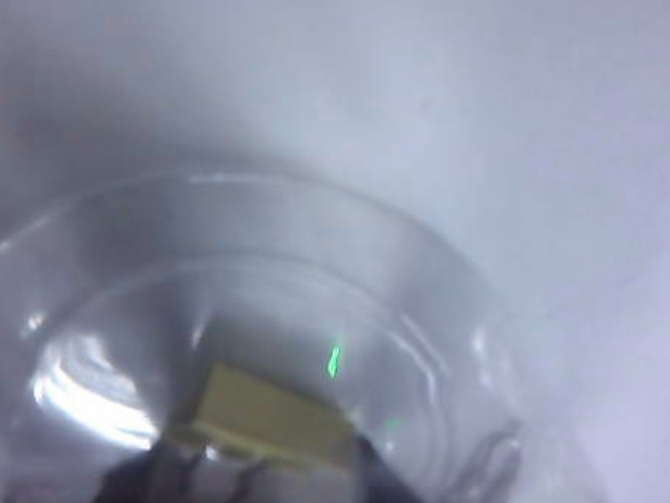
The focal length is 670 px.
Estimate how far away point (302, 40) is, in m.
0.082
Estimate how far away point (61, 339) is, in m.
0.098
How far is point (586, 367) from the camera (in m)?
0.105
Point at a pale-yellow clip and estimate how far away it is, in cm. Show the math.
Position in the image: (275, 417)
Edge pixels: (202, 396), (353, 456)
Size in the image = √((353 − 202)² + (456 − 396)²) = 162 px
Physical size ≈ 2.6 cm
Distance from the camera = focal length × physical size ÷ size in the image = 670 × 2.6 ÷ 162 = 10.8 cm
